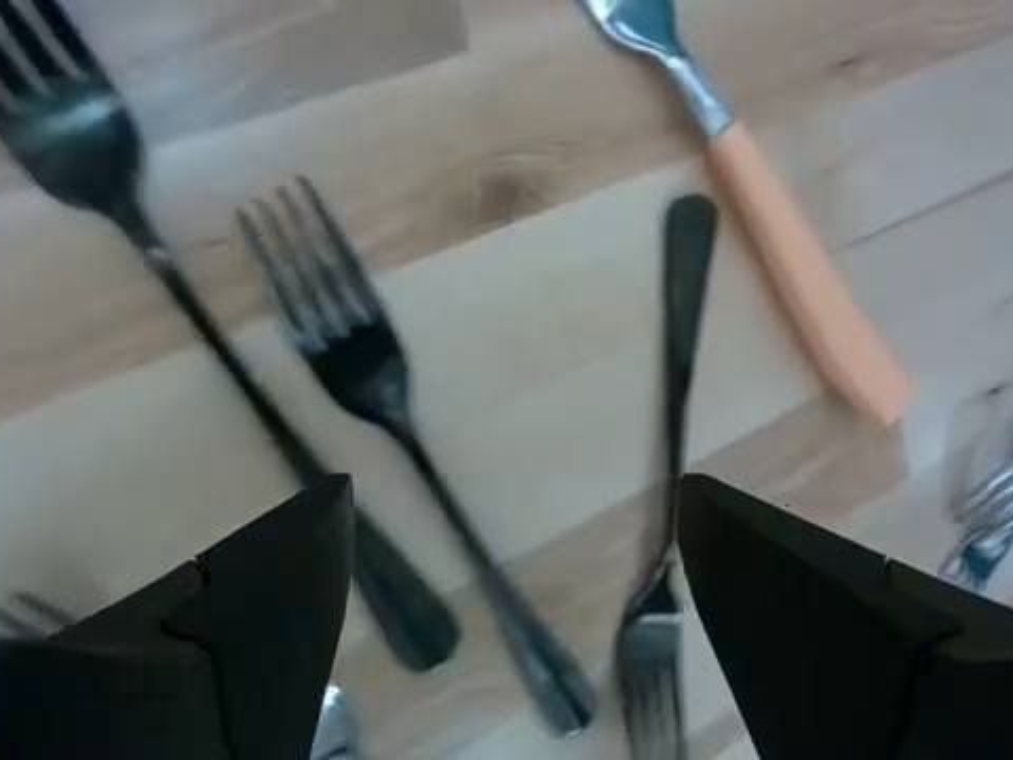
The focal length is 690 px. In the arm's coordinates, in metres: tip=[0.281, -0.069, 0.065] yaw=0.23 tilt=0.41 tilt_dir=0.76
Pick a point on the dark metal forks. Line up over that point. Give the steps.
Dark metal forks: pixel (374, 391)
Spot straight below the gripper: (398, 424)
Error right in the image ~ -0.006 m
Error up in the image ~ 0.010 m
Image right, in the arm's axes = (cos(yaw), sin(yaw)) = (cos(0.23), sin(0.23)) = (0.974, 0.228)
Image up, in the arm's axes = (-sin(yaw), cos(yaw)) = (-0.228, 0.974)
Move = error right * image right + error up * image up = -0.006 * (0.974, 0.228) + 0.010 * (-0.228, 0.974) = (-0.008, 0.008) m
New position = tip + move = (0.281, -0.069) + (-0.008, 0.008) = (0.273, -0.061) m
Length of the move = sqrt((-0.008)**2 + 0.008**2) = 0.011 m
Already lined up (within 0.02 m)? 0.011 < 0.02, so yes
